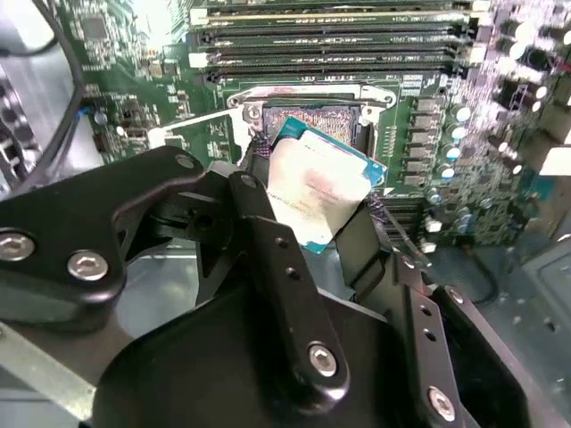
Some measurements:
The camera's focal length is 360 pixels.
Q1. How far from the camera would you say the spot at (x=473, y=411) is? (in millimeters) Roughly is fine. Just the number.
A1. 89

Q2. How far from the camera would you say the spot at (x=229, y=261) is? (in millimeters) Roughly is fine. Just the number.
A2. 94

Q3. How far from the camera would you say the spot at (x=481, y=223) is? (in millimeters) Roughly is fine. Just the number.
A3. 267

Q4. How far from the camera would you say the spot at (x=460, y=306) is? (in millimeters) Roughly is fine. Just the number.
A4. 107

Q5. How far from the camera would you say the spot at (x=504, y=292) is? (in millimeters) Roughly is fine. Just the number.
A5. 239

